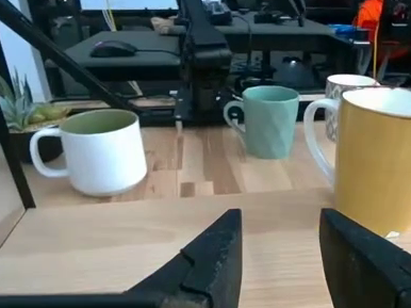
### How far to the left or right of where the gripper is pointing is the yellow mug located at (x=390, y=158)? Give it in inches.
Approximately 3.8 inches right.

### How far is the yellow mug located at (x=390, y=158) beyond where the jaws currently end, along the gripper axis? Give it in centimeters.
15.8 centimeters forward.

